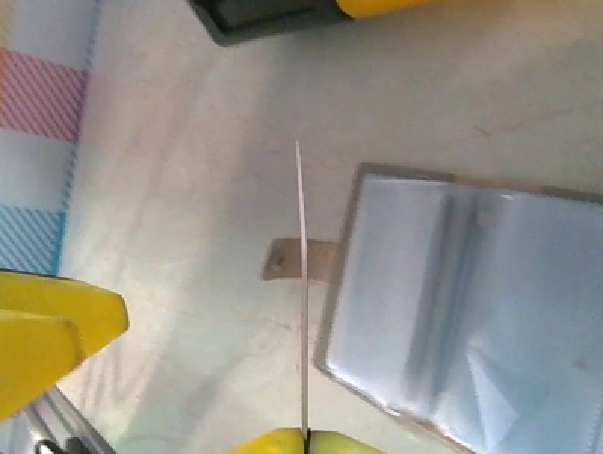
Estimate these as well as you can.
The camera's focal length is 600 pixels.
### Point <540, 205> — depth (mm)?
208

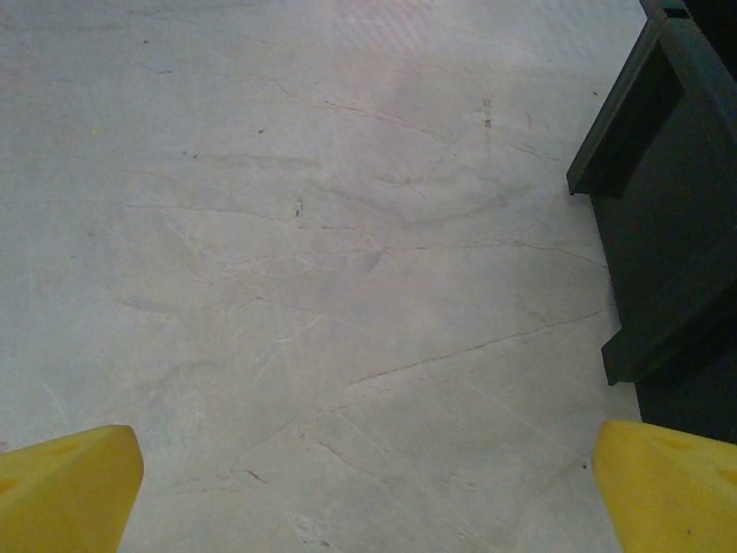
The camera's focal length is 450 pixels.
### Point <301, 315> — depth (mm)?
166

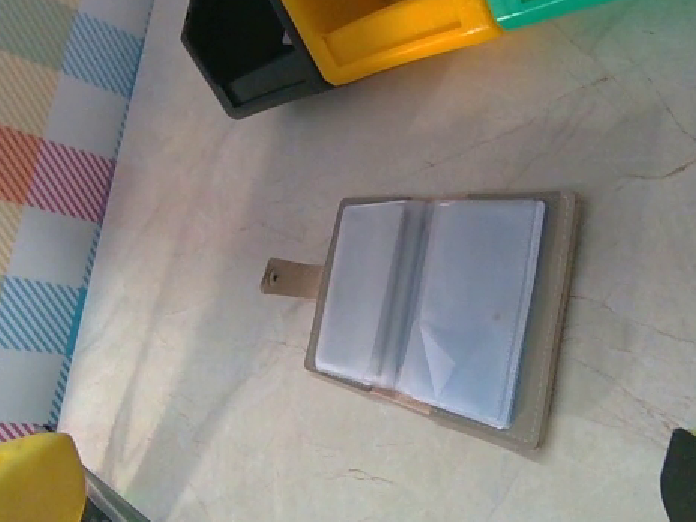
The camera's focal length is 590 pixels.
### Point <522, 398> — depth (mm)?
232

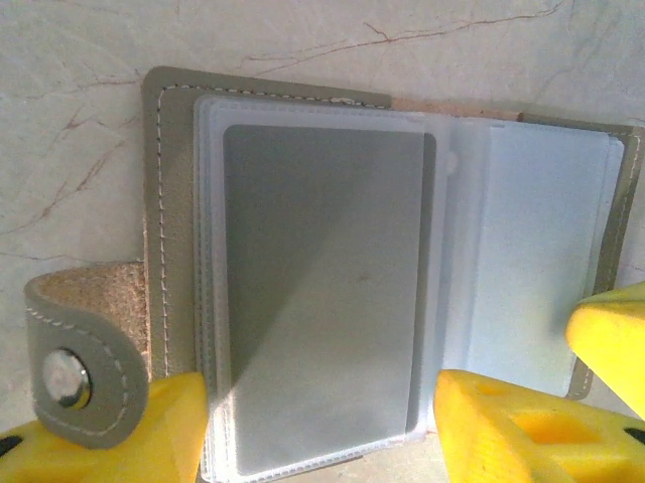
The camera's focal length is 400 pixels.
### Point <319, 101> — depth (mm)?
97

